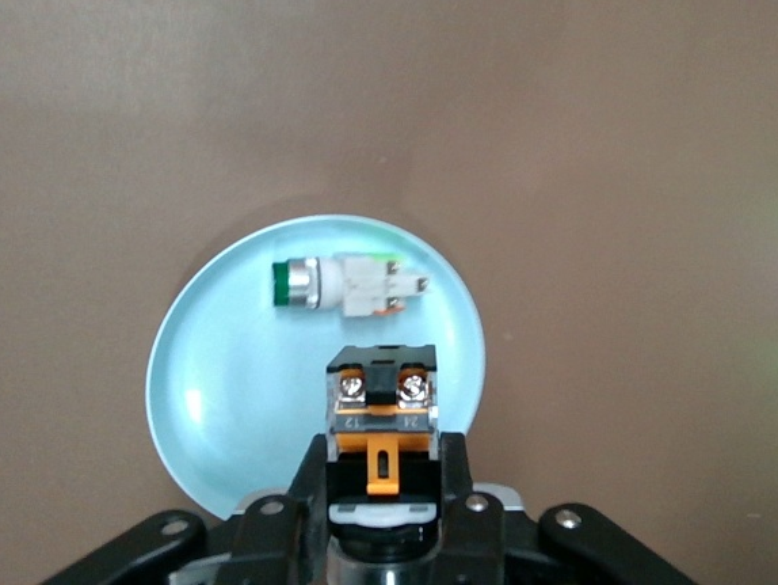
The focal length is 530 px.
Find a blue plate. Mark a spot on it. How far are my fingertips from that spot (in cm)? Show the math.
Where the fingertips would meet: pixel (389, 463), depth: about 16.4 cm
Blue plate: pixel (214, 383), depth: about 28.1 cm
Ahead = object depth - fingertip depth = 28.1 - 16.4 = 11.7 cm
Right of the fingertips: about -10.1 cm
Down from the fingertips: about 0.2 cm
Total distance = sqrt(ahead^2 + right^2 + down^2) = sqrt(11.7^2 + (-10.1)^2 + 0.2^2) = 15.5 cm
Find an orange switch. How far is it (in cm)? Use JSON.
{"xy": [382, 411], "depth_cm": 13.9}
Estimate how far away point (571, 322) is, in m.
0.360
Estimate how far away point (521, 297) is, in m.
0.343
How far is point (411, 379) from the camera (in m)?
0.144
